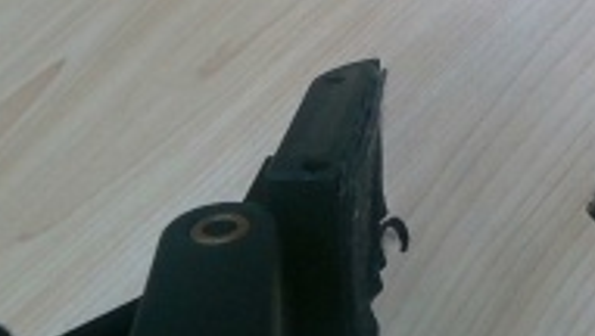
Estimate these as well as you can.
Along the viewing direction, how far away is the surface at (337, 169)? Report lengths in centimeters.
7.8
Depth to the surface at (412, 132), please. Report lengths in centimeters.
24.7
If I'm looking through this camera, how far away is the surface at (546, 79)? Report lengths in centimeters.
23.6
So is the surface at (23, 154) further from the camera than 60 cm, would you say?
no
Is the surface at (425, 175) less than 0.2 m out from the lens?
no
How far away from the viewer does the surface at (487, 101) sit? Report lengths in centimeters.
24.1
